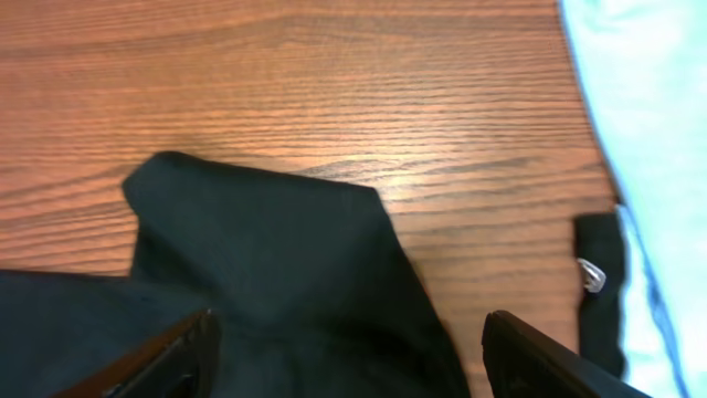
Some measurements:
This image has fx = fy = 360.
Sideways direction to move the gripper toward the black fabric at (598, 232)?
Right.
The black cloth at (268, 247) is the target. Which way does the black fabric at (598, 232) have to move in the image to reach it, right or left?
Left.
